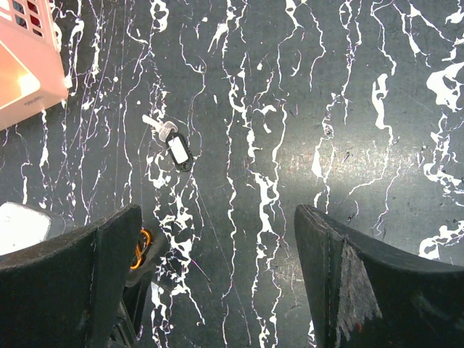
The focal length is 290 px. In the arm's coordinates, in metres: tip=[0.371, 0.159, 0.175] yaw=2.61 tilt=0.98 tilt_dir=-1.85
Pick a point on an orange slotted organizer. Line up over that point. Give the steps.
Orange slotted organizer: pixel (30, 43)
Spot straight below the gripper: (274, 200)
Gap right in the image ≈ -0.295 m
Gap up in the image ≈ 0.196 m
Image right, in the arm's axes = (cos(yaw), sin(yaw)) = (cos(2.61), sin(2.61)) = (-0.862, 0.507)
Image up, in the arm's axes = (-sin(yaw), cos(yaw)) = (-0.507, -0.862)
Move = gap right × image right + gap up × image up = -0.295 × (-0.862, 0.507) + 0.196 × (-0.507, -0.862) = (0.155, -0.319) m
New position = tip + move = (0.371, 0.159) + (0.155, -0.319) = (0.526, -0.160) m
Distance to move = √(0.155² + (-0.319)²) = 0.355 m
Lined up before moving (within 0.02 m)? 0.355 ≥ 0.02, so no
